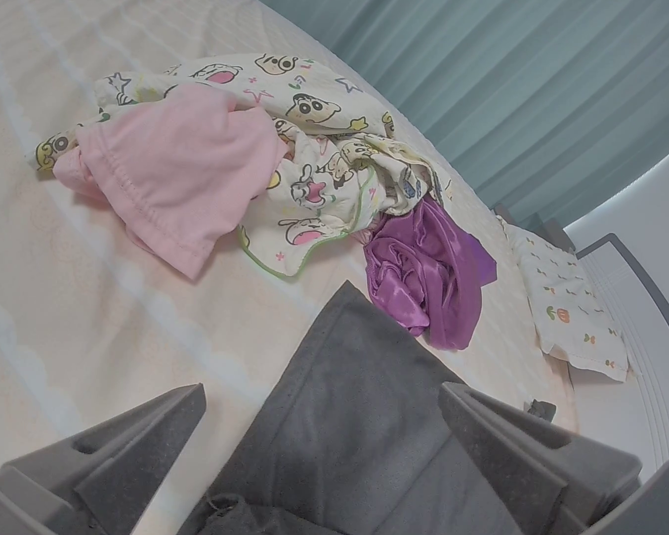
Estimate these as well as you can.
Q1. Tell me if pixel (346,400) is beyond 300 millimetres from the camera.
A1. no

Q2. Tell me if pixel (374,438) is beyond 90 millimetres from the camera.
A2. yes

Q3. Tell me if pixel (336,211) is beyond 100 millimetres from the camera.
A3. yes

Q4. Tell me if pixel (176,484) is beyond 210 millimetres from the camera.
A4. no

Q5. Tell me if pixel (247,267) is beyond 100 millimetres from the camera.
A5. yes

